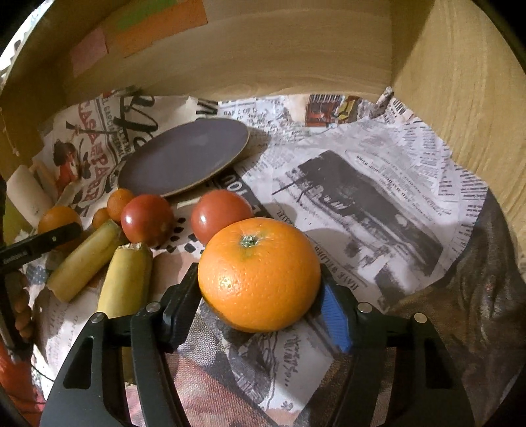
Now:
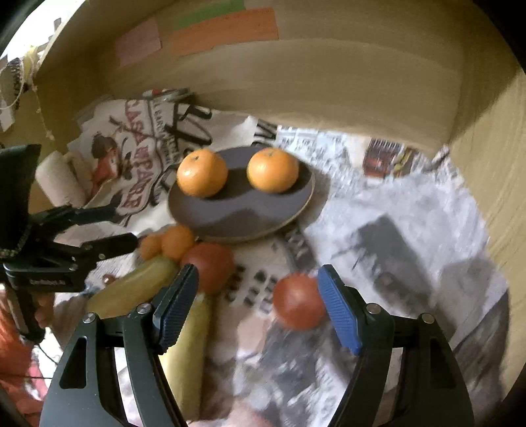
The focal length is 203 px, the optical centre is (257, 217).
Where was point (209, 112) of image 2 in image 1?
[152, 99]
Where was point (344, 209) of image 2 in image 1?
[284, 152]
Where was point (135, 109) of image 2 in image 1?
[87, 110]
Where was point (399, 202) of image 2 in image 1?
[345, 141]
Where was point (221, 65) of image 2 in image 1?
[160, 57]
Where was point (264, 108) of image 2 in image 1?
[203, 87]
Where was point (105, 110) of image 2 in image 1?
[62, 118]
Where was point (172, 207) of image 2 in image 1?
[120, 181]
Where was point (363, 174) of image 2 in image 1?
[305, 126]
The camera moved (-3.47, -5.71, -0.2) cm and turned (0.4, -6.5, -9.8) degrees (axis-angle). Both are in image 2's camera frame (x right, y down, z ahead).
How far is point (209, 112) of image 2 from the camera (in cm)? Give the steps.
Same point in image 1: (152, 99)
Lens distortion: too large to triangulate
Estimated depth ≈ 29.3 cm
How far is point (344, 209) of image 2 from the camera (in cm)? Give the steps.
Same point in image 1: (284, 152)
Lens distortion: too large to triangulate
Estimated depth ≈ 23.1 cm
